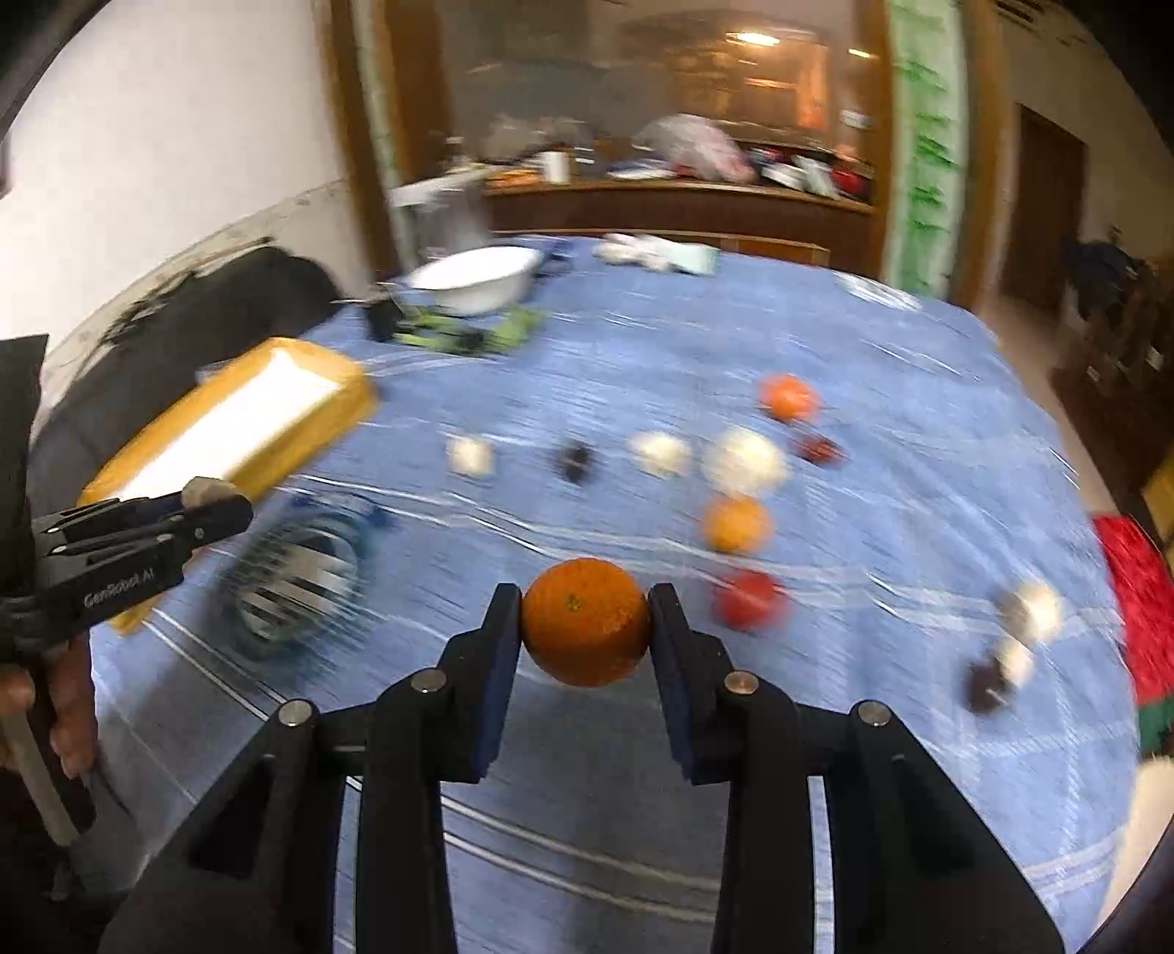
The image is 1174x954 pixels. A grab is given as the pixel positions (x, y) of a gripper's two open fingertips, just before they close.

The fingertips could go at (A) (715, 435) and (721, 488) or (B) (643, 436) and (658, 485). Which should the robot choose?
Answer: B

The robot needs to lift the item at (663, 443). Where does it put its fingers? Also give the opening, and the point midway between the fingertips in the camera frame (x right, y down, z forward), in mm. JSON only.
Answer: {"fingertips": [[660, 432], [661, 486]], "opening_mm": 51, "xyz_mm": [50, -17, 280]}

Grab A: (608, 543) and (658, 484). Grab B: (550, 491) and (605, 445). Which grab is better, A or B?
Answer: B

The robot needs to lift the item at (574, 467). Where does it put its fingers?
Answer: [[542, 472], [608, 463]]

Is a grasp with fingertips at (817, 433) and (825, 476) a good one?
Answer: Yes

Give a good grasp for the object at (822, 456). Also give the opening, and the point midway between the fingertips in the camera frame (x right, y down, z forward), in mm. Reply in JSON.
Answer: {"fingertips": [[817, 428], [818, 482]], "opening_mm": 57, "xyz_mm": [156, -20, 269]}

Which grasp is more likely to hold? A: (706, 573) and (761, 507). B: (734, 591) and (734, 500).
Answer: A

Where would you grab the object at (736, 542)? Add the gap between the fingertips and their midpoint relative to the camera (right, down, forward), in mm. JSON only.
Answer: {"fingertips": [[694, 521], [773, 553]], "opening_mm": 46, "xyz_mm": [79, 28, 225]}

